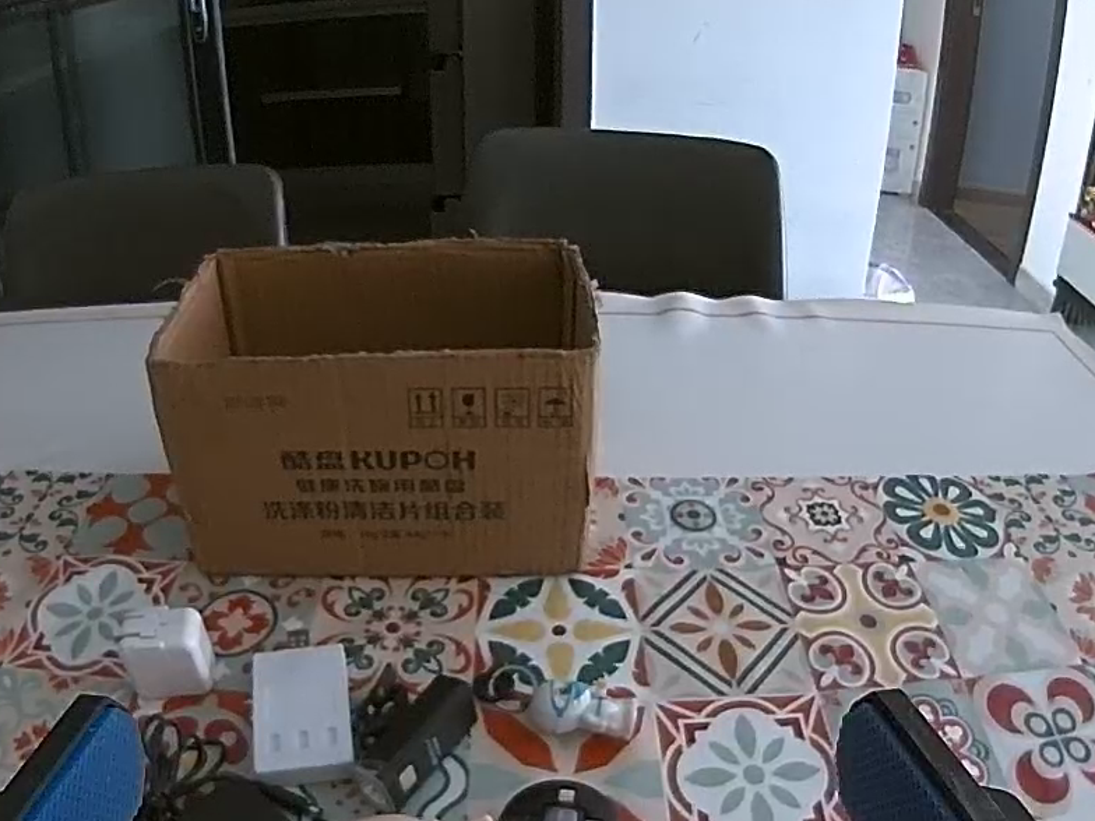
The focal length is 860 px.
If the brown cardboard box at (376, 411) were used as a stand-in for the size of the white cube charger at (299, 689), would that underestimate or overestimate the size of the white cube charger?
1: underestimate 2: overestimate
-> 2
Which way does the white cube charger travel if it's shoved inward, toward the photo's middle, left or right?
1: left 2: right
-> 2
